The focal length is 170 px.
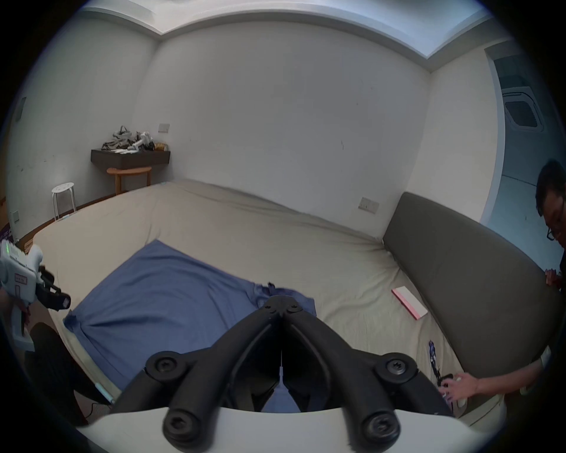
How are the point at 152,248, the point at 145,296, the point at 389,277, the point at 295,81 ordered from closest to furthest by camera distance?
the point at 145,296
the point at 152,248
the point at 389,277
the point at 295,81

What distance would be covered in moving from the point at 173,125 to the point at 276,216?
1478mm

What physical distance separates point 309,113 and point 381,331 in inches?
57.15

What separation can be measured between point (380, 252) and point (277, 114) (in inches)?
53.34

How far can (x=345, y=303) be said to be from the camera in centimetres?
56.0

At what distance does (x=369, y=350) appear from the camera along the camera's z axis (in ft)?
1.231

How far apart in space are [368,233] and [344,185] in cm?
49.5

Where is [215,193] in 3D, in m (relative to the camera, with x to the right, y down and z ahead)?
(-0.545, -0.268, 1.253)

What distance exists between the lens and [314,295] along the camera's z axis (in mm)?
564

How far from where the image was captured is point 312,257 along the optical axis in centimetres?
80.0

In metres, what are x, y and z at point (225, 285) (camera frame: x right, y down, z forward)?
(-0.186, 0.189, 0.494)

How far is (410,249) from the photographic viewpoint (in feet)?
3.011

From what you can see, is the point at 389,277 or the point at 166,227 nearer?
the point at 166,227

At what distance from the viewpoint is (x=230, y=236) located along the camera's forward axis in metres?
0.767

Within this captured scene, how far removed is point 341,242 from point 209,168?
1.309m

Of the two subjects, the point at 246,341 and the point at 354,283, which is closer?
the point at 246,341

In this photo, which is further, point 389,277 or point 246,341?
point 389,277

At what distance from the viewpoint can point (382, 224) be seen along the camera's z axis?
1.341 m

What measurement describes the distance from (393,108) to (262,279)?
1596 mm

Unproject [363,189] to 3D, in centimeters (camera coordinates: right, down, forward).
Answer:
(67.2, -31.4, 127.1)

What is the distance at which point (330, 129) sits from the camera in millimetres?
1149

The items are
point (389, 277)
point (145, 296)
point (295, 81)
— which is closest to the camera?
point (145, 296)

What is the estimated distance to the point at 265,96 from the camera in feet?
3.667
